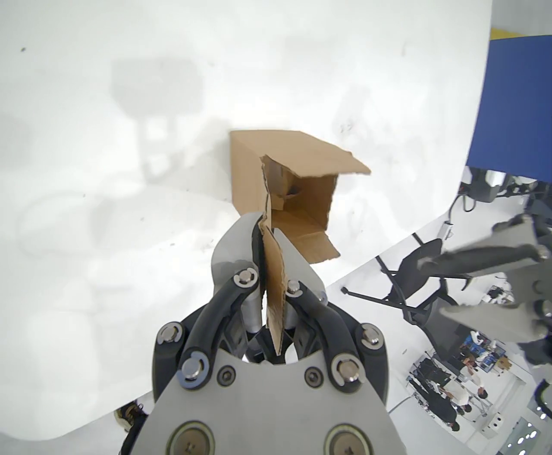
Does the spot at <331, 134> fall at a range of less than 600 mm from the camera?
yep
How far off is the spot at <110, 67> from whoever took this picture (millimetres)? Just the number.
147
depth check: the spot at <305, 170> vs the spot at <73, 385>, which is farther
spot at <73, 385>
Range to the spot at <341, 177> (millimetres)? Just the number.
312
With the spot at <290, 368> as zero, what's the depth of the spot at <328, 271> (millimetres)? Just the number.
330
